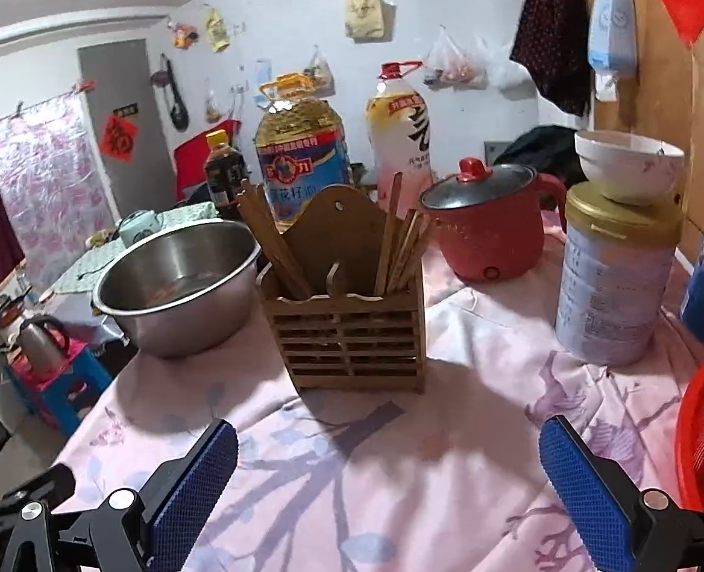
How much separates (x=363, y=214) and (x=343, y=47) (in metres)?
2.49

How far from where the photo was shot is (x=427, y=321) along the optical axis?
452mm

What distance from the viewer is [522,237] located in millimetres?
447

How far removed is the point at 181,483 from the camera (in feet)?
0.25

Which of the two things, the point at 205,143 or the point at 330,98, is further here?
the point at 205,143

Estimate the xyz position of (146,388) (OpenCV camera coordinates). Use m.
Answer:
(-0.285, 0.132, 0.438)

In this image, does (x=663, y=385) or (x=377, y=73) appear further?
(x=377, y=73)

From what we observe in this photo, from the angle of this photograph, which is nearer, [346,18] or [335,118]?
[335,118]

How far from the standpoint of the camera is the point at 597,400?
0.970 feet

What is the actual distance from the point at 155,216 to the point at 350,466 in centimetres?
179.5

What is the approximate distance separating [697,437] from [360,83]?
2.68 m

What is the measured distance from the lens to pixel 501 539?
0.21 meters

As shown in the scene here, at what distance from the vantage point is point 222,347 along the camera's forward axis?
49.0cm

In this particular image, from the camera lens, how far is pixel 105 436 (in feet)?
1.22

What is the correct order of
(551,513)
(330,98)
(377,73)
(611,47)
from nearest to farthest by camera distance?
(551,513) → (611,47) → (377,73) → (330,98)

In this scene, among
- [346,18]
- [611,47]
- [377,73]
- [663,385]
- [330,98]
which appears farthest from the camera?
[330,98]

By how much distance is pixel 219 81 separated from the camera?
2577 mm

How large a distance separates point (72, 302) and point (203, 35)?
7.492 ft

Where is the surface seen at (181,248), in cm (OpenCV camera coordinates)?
(-30.4, -7.1, 61.2)

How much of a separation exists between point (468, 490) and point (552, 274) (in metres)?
0.34

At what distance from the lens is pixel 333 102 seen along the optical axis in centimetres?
248.3

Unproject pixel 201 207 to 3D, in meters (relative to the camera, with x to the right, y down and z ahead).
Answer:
(-0.872, -0.458, 1.986)

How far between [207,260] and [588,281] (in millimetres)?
575
